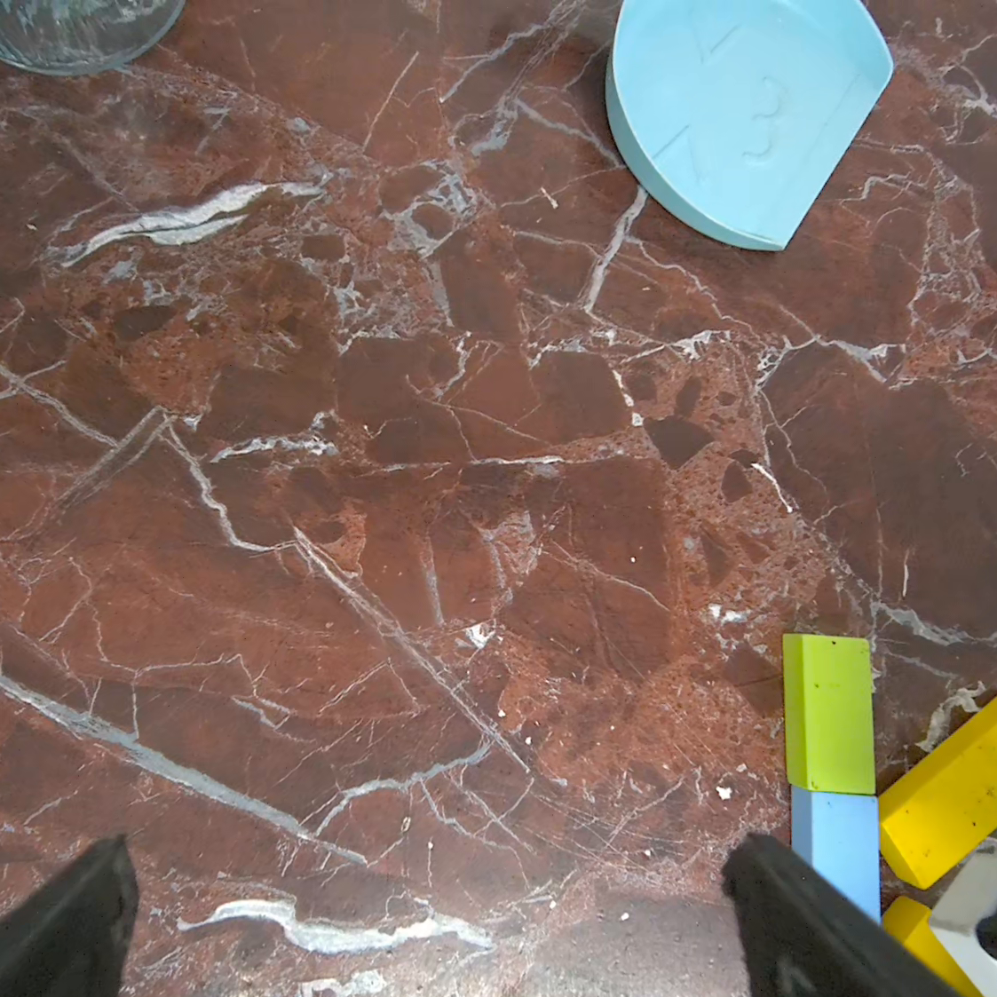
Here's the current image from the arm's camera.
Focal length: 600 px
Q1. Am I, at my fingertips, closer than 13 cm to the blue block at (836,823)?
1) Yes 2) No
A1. 2)

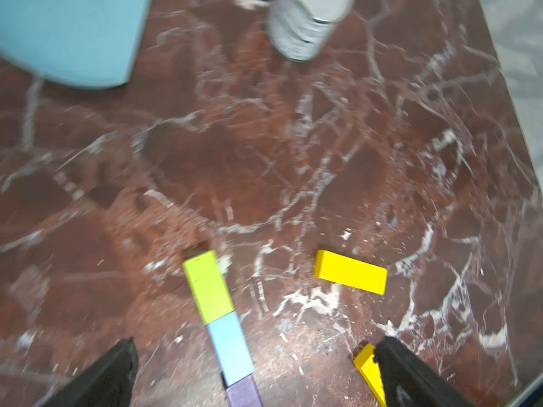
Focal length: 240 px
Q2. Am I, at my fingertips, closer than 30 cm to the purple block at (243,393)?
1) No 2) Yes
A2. 2)

